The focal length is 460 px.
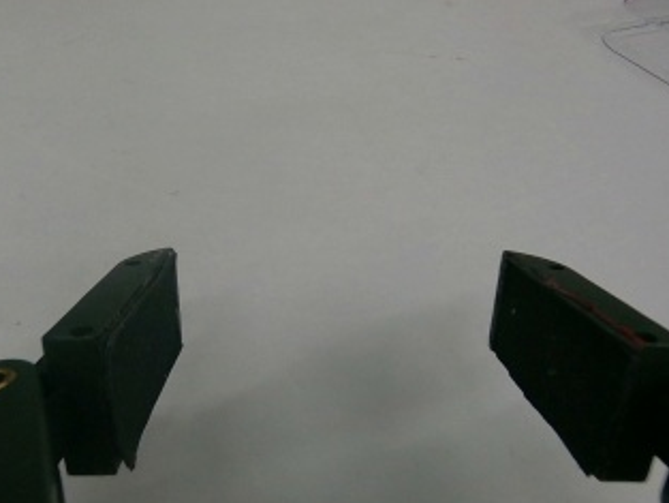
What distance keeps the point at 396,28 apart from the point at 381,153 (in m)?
0.162

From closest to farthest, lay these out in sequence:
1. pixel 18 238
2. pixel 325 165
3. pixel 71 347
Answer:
pixel 71 347 → pixel 18 238 → pixel 325 165

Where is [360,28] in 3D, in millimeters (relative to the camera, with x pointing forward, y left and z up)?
(354, -18, 169)

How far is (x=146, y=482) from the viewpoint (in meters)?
0.129

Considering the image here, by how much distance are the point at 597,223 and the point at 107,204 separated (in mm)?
227

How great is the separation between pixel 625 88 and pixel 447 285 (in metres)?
0.232

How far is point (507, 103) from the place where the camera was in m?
0.298

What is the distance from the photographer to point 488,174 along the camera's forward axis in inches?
9.74

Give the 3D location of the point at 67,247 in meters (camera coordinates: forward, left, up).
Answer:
(0.178, 0.109, 0.002)

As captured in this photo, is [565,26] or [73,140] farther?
[565,26]

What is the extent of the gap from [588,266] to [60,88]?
29.3cm

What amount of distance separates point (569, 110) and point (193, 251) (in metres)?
0.248

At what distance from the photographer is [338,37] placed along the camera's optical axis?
34.1 centimetres

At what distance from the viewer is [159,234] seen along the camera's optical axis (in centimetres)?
19.3

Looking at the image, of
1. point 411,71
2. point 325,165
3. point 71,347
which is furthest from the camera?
point 411,71

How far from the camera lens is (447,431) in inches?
6.06

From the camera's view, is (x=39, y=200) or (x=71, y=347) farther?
(x=39, y=200)

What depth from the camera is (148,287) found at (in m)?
0.079

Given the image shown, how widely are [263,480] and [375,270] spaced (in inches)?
3.65

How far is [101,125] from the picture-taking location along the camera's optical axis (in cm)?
23.8

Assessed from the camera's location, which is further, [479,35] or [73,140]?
[479,35]

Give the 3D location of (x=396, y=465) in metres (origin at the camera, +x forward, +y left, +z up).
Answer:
(0.144, -0.019, -0.066)

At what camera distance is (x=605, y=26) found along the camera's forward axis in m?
0.401
